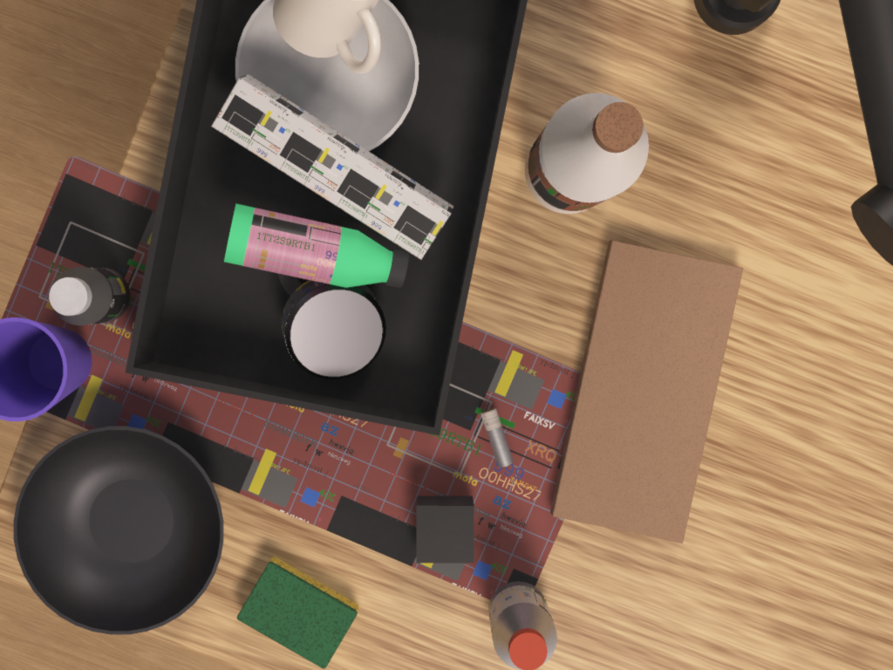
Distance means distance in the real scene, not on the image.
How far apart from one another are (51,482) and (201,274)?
0.22m

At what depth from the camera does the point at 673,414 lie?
1.07 metres

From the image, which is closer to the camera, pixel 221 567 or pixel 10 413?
pixel 10 413

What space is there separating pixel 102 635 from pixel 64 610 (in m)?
0.96

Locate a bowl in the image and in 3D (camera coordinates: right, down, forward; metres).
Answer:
(119,530), at (-0.286, 0.171, 1.086)

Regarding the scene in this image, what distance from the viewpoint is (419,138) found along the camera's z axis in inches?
42.32

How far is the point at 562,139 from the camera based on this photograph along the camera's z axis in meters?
0.87

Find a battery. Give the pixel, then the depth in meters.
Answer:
(497,437), 1.075 meters

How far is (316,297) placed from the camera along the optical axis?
40.11 inches

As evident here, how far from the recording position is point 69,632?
195.2 cm

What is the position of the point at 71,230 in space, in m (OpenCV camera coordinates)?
(-0.325, -0.090, 1.079)

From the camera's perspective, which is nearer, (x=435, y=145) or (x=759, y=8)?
(x=759, y=8)

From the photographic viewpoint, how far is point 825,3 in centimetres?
107.6

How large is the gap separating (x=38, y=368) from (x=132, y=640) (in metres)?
0.99

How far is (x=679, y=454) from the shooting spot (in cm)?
106.9

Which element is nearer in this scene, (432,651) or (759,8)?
(759,8)

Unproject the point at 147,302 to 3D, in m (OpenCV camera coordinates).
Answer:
(-0.243, -0.027, 1.015)

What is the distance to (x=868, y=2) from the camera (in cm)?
69.2

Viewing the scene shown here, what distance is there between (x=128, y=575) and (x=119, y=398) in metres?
0.15
